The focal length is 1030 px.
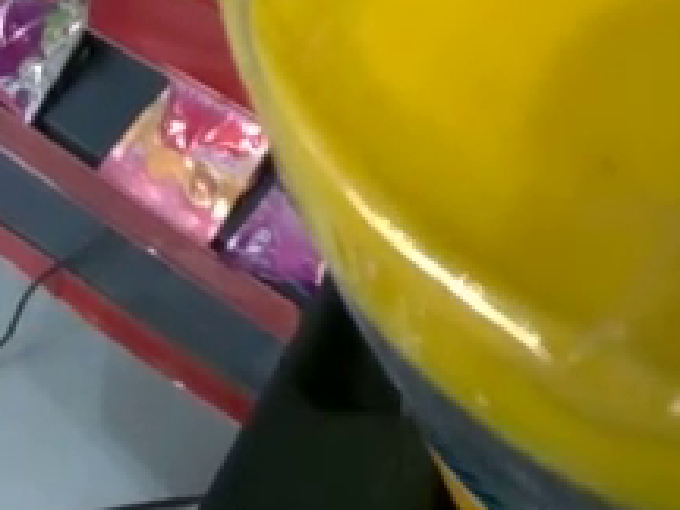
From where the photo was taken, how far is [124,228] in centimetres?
86.3

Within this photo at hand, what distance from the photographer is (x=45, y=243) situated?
127.2 cm

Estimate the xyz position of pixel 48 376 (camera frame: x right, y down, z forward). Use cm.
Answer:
(-31.9, 13.4, 132.0)

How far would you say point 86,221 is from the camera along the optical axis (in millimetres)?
1283

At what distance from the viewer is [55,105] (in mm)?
871

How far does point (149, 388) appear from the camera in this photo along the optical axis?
1.287 metres

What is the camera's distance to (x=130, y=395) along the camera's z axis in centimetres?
129.0

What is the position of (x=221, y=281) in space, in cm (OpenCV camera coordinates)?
(-8.0, 1.8, 80.6)

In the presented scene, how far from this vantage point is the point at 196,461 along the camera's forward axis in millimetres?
1253

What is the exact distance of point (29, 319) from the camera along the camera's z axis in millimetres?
1347

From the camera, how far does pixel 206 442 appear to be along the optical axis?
4.116 ft
